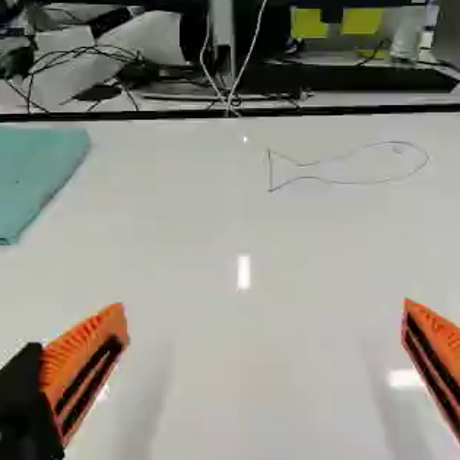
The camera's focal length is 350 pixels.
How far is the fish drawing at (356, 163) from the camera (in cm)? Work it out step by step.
Physical size ≈ 23.3 cm
Endpoints: (269, 170), (428, 159)
Size in pixels = √((428 - 269)² + (170 - 159)²) = 159 px
Depth = focal length · physical size / size in pixels = 350 · 23.3 / 159 = 51.3 cm
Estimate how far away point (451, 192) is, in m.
0.440
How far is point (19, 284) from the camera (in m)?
0.318
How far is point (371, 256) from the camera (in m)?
0.350
